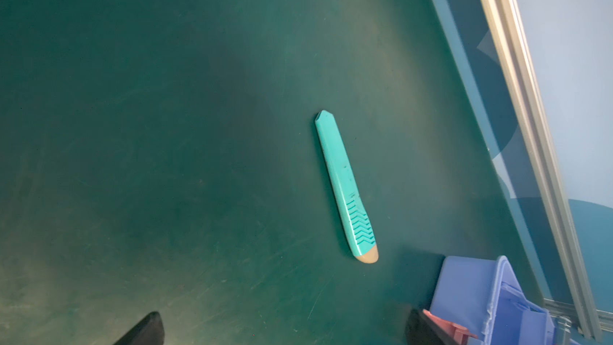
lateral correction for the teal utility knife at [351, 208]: Right
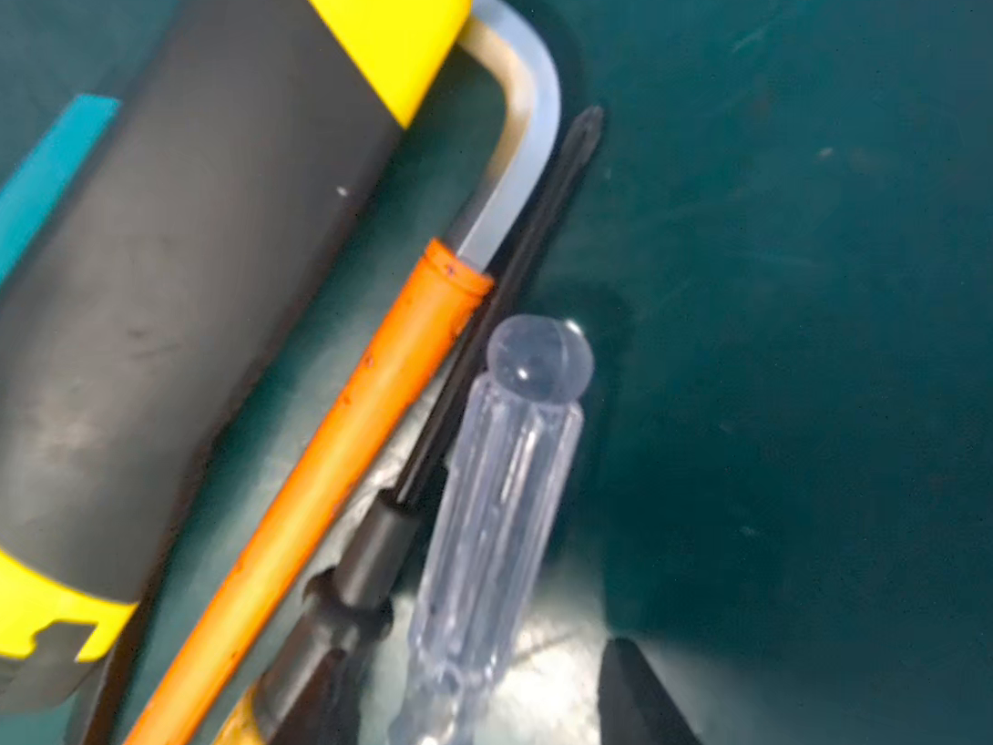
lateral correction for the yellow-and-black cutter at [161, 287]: Left
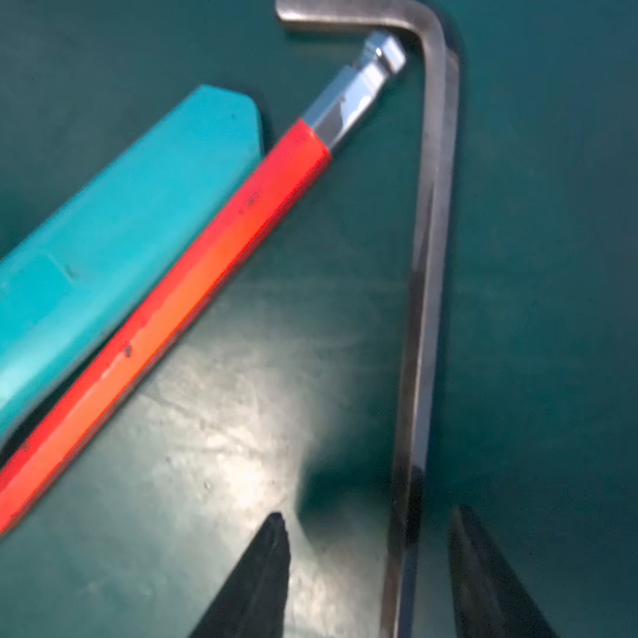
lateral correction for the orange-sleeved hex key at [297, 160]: Left
